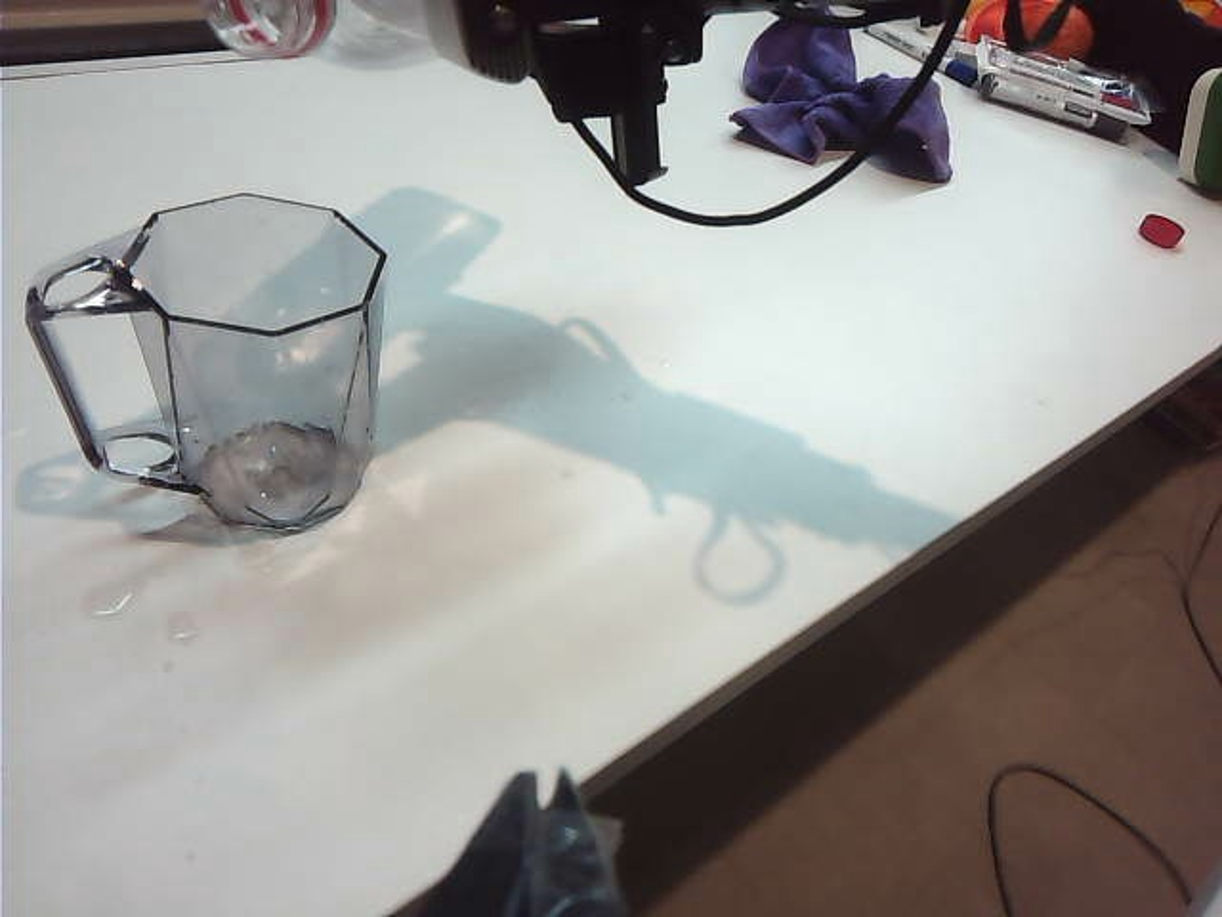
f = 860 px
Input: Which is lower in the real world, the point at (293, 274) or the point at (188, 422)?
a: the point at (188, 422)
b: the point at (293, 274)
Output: a
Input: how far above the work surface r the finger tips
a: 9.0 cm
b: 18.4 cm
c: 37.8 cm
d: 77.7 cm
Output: b
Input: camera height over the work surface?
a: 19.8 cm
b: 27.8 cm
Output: b
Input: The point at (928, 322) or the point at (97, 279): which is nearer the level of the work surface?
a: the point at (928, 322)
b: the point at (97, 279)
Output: a
